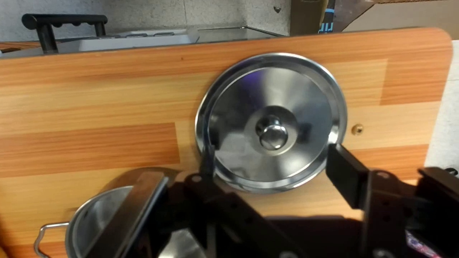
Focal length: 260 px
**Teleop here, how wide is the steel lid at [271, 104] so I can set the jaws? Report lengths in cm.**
9.6 cm

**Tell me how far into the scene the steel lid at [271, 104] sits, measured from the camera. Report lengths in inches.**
Close to 6.4 in.

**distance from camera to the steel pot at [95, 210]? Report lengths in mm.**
Around 167 mm.

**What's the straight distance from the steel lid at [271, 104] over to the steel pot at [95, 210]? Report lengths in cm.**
About 13.0 cm, straight-line.

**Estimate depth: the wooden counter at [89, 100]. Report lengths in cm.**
The camera is 16.1 cm from the wooden counter at [89, 100].

